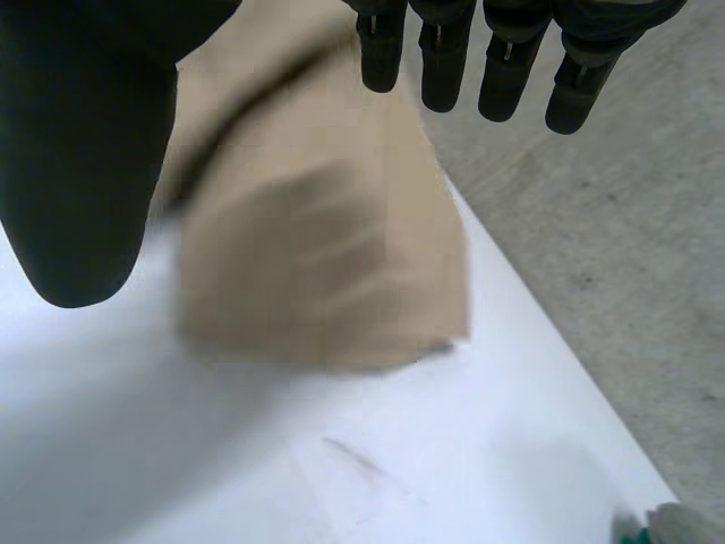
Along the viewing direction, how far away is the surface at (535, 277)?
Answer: 0.675 meters.
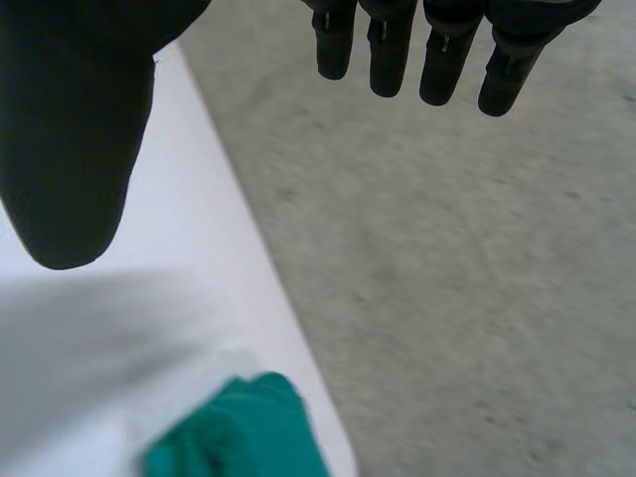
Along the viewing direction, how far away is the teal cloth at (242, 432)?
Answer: 0.223 meters.
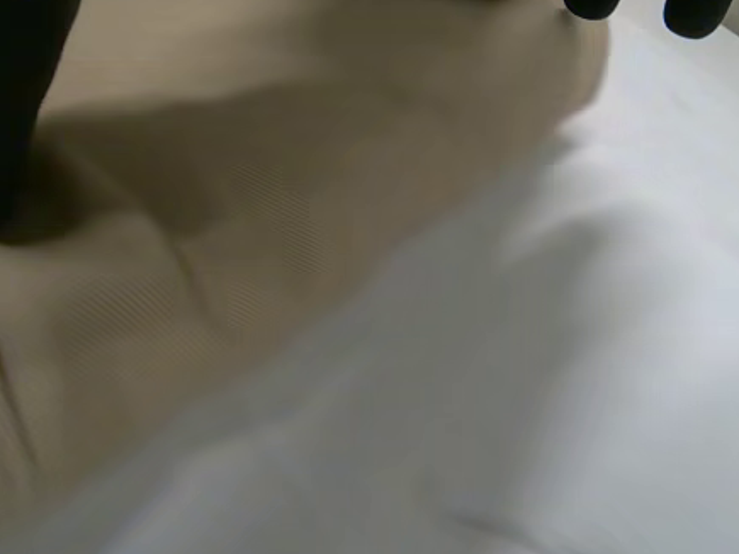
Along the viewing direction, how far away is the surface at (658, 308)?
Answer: 0.190 meters.
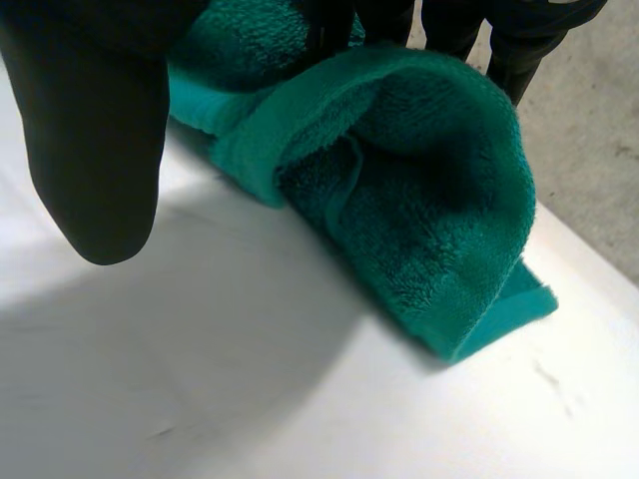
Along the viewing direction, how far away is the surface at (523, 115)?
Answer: 0.515 meters.
